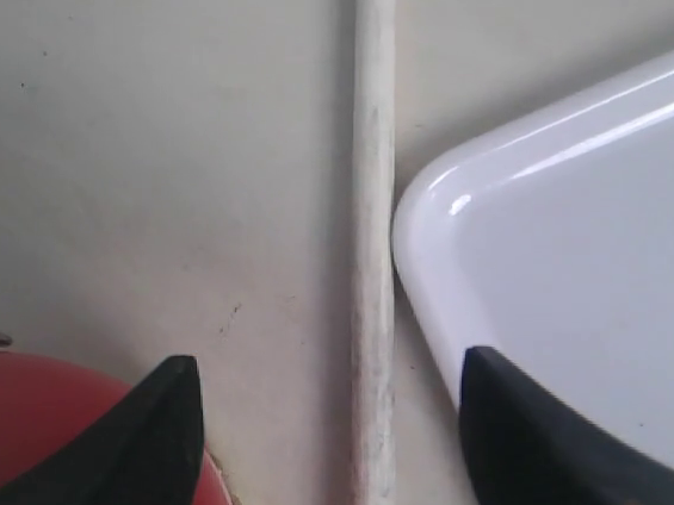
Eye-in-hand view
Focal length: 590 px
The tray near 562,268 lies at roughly 7 inches from the camera.
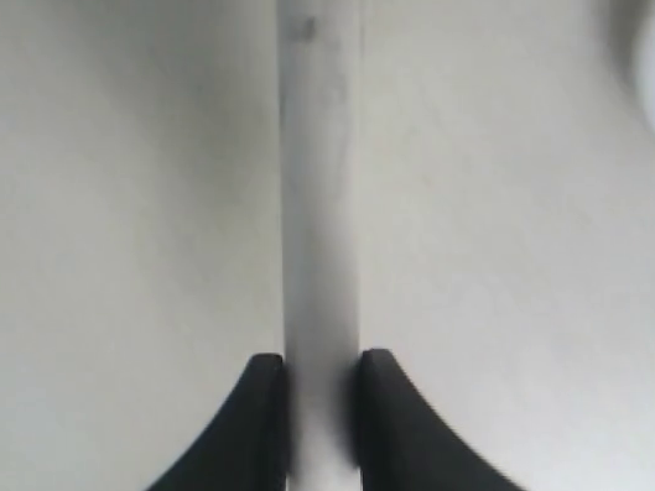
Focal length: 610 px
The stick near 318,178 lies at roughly 4 inches from the camera.
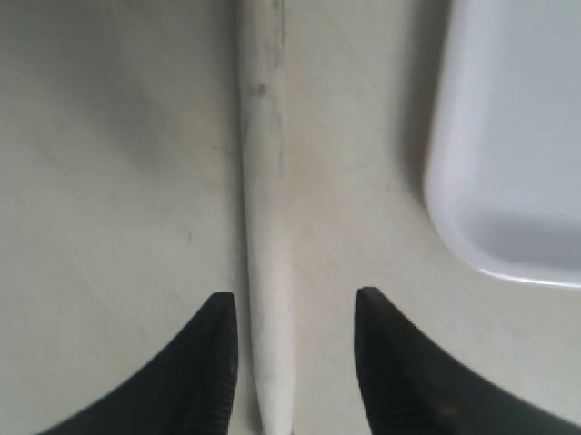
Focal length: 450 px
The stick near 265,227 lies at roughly 6 inches from the camera.
